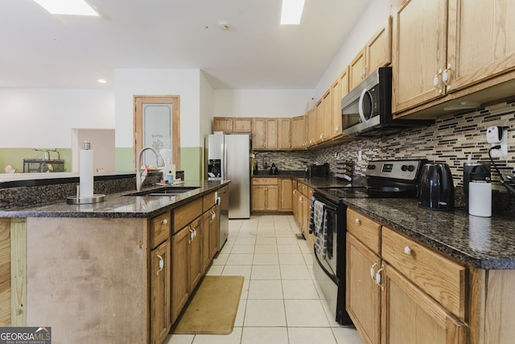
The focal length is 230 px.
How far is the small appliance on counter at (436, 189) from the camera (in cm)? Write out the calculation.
Endpoints: (436, 162), (437, 209)
Physical size: about 24.4 cm
Size in the image = sqrt((437 - 436)^2 + (209 - 162)^2) = 47 px
Depth = focal length * physical size / size in the image = 230 * 24.4 / 47 = 119.4 cm
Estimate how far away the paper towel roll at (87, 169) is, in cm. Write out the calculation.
Endpoints: (87, 141), (86, 197)
Physical size: about 34.5 cm
Size in the image = sqrt((87 - 86)^2 + (197 - 141)^2) = 56 px
Depth = focal length * physical size / size in the image = 230 * 34.5 / 56 = 141.7 cm
